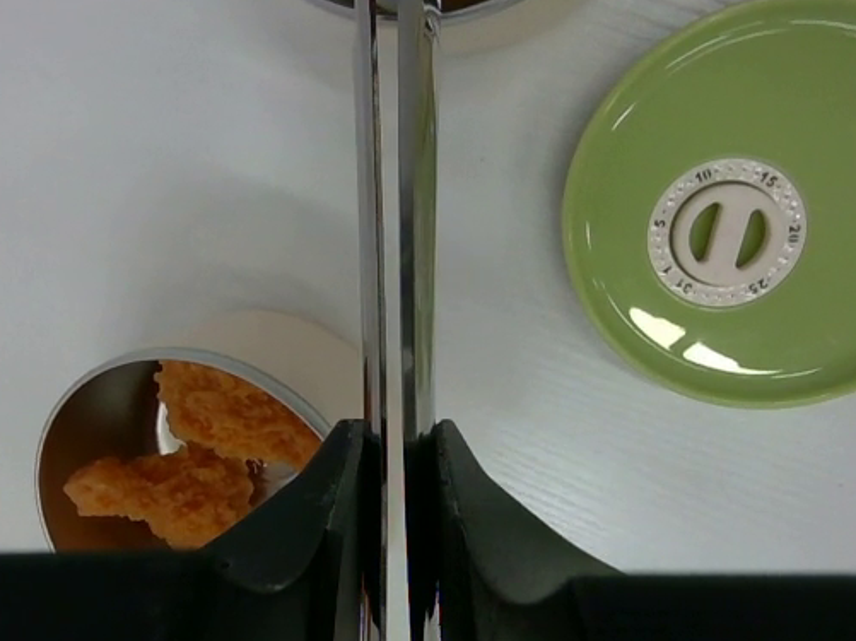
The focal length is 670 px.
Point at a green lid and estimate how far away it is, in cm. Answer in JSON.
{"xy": [747, 205], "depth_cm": 18.7}
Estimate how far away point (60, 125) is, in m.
0.244
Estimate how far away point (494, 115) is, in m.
0.207
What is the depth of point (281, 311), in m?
0.243
